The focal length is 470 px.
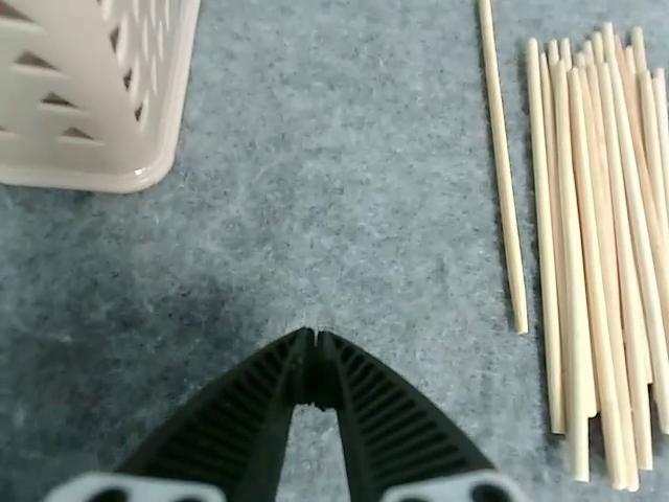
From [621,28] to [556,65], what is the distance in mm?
68

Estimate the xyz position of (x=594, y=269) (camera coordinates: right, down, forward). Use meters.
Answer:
(0.099, 0.007, 0.189)

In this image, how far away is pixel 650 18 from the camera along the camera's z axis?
278mm

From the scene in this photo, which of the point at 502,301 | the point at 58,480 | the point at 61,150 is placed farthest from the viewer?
the point at 502,301

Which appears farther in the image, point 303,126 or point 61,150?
point 303,126

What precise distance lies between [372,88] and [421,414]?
0.163m

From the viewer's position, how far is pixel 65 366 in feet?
0.490

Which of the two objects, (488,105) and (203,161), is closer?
(203,161)

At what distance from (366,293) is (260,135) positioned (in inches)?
3.13

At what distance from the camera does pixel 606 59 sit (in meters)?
0.247

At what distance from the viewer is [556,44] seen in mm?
248

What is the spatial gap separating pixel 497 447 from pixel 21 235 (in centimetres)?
17.9

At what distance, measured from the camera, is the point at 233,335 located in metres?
0.162

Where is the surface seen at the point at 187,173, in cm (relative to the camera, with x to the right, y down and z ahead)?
(-6.2, -3.0, 18.3)

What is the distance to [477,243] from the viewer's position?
7.63 inches

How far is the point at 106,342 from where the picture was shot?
0.154 meters

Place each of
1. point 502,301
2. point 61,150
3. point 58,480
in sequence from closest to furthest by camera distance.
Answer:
point 58,480 < point 61,150 < point 502,301

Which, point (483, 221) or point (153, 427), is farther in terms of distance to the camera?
point (483, 221)

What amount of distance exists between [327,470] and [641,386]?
0.117 meters

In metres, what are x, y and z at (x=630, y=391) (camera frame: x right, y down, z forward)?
(0.104, 0.051, 0.174)

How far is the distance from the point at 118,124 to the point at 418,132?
0.122m

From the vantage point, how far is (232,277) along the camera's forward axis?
17.0 cm

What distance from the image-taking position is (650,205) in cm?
20.9
